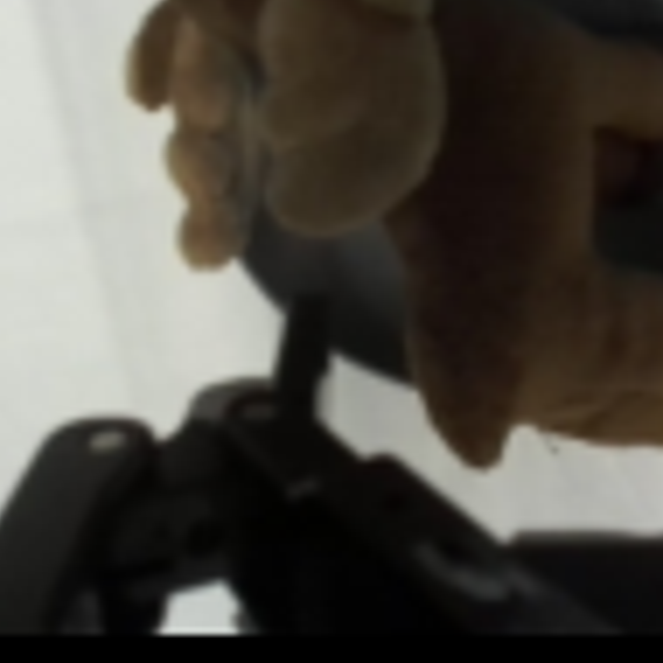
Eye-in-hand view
The camera sees pixel x=24, y=345 at a depth of 343 mm.
Measured from the camera, pixel x=10, y=205 is 314 mm away.
The z-distance from the camera to pixel x=108, y=338 is 336 mm.
Seen from the camera, pixel x=87, y=387 lies at a depth of 349 mm.
From the look of it, pixel x=219, y=324 is 327 mm from the camera.
In camera coordinates, pixel x=94, y=359 has a depth of 342 mm.
